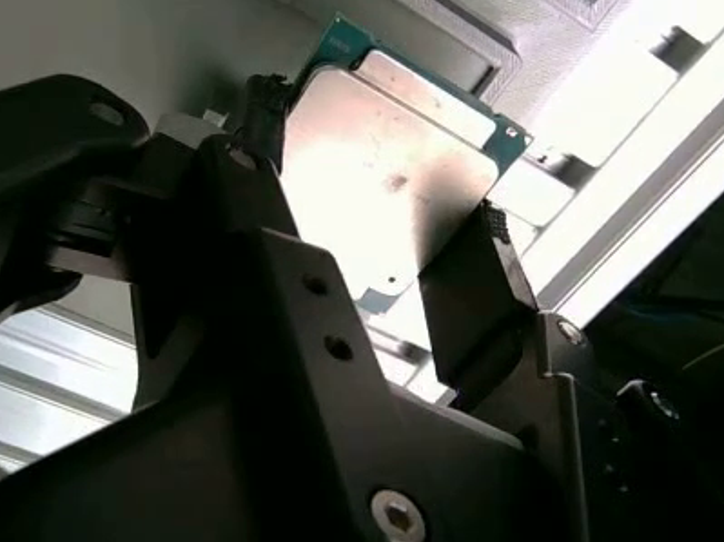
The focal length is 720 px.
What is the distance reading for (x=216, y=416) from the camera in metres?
0.077

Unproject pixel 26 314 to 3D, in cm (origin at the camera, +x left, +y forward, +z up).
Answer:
(11.0, 22.9, -1.4)

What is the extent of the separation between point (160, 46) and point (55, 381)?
133 millimetres

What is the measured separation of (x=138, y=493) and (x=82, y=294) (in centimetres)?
17.4

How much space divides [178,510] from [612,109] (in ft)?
0.563

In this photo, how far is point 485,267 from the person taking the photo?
5.81 inches

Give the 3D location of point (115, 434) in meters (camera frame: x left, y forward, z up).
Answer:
(0.025, 0.070, -0.016)

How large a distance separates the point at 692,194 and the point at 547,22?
0.241ft

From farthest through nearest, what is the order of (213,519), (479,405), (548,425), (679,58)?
(679,58)
(479,405)
(548,425)
(213,519)

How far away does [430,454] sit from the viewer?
88 mm

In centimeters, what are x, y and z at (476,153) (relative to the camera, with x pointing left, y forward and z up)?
(-2.3, 14.7, 2.3)

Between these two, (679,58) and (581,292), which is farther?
(581,292)

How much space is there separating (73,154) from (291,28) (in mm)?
92

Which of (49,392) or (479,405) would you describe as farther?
(49,392)

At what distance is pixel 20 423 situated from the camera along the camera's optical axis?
10.15 inches

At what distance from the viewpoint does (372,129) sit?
0.142 meters

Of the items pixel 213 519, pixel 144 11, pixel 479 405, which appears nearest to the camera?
pixel 213 519

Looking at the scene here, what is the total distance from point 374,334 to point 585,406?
0.138 m

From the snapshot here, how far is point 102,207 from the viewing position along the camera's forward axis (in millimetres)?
104

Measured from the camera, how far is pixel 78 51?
17.3cm

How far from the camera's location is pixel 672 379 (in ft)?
4.532

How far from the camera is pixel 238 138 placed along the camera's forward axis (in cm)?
11.8

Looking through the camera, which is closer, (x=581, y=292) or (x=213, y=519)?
(x=213, y=519)
